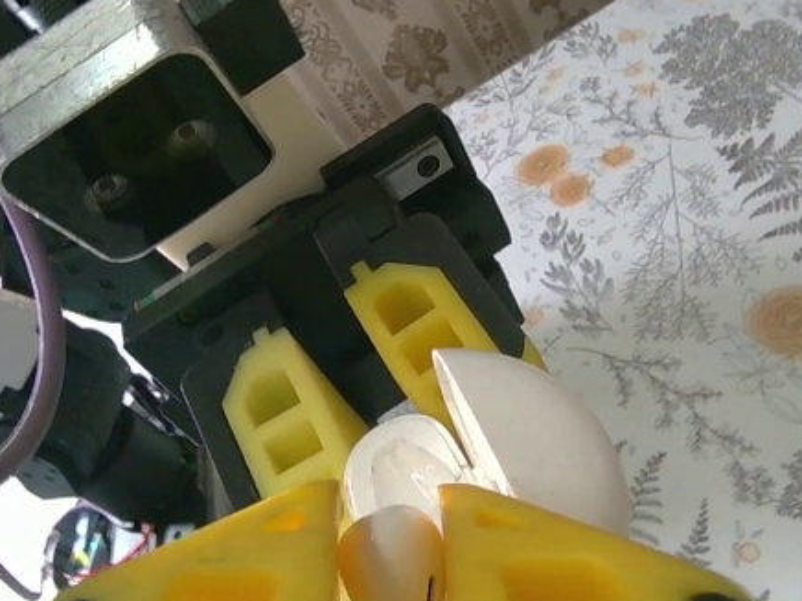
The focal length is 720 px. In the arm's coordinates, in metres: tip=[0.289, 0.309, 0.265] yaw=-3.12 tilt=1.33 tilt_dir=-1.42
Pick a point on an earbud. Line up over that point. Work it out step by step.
Earbud: pixel (390, 550)
Spot straight below the gripper: (391, 519)
Error right in the picture ≈ 0.002 m
Error up in the picture ≈ -0.006 m
Picture right, in the arm's axes = (cos(yaw), sin(yaw)) = (cos(-3.12), sin(-3.12)) = (-1.000, -0.022)
Picture up, in the arm's axes = (-sin(yaw), cos(yaw)) = (0.022, -1.000)
Move = error right × picture right + error up × picture up = 0.002 × (-1.000, -0.022) + (-0.006) × (0.022, -1.000) = (-0.002, 0.006) m
Target = tip + move = (0.289, 0.309) + (-0.002, 0.006) = (0.287, 0.315) m
Distance to move = √((-0.002)² + 0.006²) = 0.006 m
Lined up before the move (within 0.02 m)? 0.006 < 0.02, so yes
